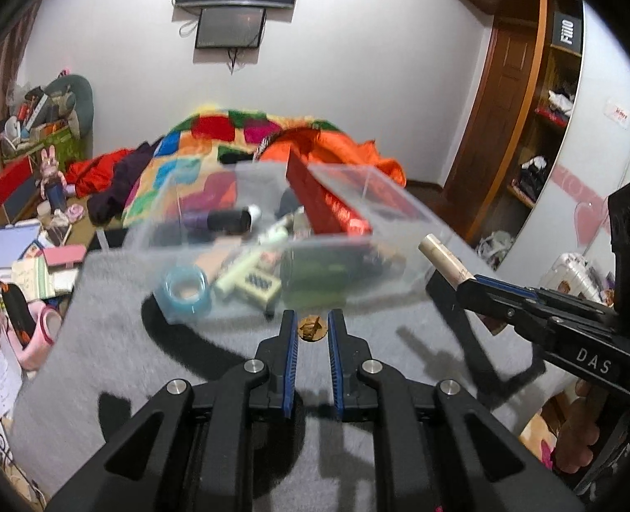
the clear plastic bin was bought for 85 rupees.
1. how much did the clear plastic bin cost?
it cost 85 rupees.
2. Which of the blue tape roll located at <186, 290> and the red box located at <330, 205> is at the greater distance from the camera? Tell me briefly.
I think the red box.
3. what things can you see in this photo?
there's a clear plastic bin of odds and ends, a grey cloth with black markings, a patchwork-looking cover, an orange cloth, a wooden door, shelves, a dark panel on the wall and two black grippers.
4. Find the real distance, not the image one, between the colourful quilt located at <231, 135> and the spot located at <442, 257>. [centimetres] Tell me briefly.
Best guess: 80.4 centimetres.
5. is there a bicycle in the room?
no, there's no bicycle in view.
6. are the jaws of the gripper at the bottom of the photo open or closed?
they're slightly open, with a small brownish thing showing between the tips.
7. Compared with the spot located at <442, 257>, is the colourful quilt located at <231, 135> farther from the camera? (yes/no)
Yes.
